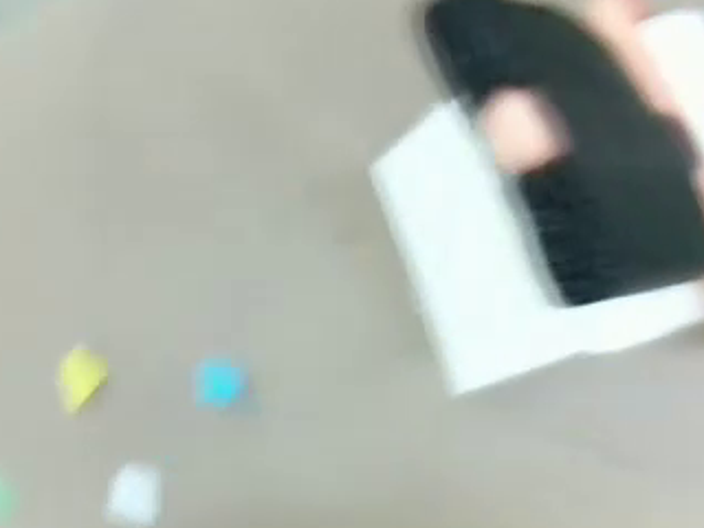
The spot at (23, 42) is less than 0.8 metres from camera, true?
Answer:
yep
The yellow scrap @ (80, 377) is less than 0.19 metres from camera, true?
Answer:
nope
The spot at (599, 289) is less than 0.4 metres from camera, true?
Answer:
yep
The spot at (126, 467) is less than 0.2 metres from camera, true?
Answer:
nope
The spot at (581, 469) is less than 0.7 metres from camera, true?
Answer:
yep
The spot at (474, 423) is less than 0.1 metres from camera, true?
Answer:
nope
